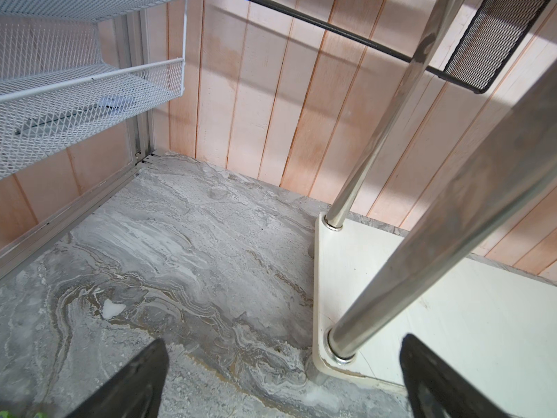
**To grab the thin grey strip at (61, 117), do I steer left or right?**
left

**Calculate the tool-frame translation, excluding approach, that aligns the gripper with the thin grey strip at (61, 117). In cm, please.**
19.6 centimetres left and 6.6 centimetres up

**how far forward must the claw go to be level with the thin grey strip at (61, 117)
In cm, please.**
15.7 centimetres

